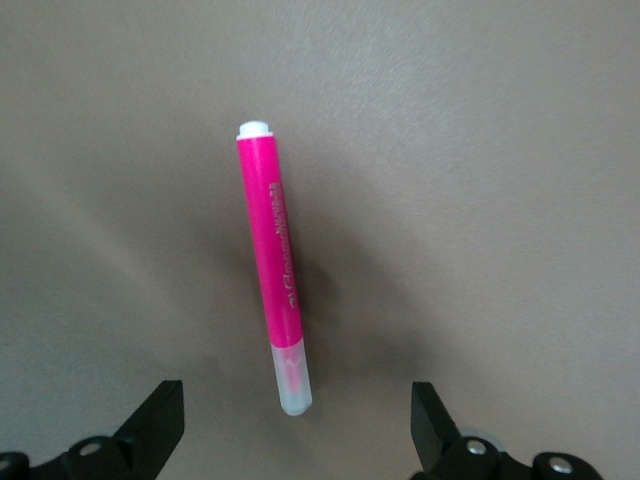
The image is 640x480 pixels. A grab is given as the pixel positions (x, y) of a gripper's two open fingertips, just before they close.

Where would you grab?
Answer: [[239, 283], [320, 275]]

